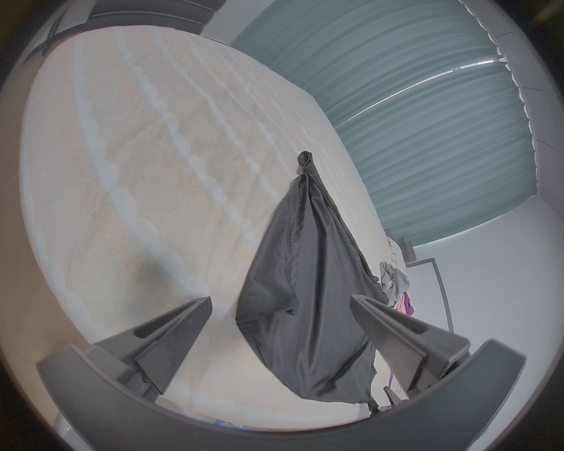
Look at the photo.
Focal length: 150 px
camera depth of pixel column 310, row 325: 0.176 m
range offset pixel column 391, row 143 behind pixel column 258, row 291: 1.019 m
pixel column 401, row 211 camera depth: 1.448 m
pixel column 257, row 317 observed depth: 0.125 m
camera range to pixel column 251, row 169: 0.191 m
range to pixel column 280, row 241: 0.183 m
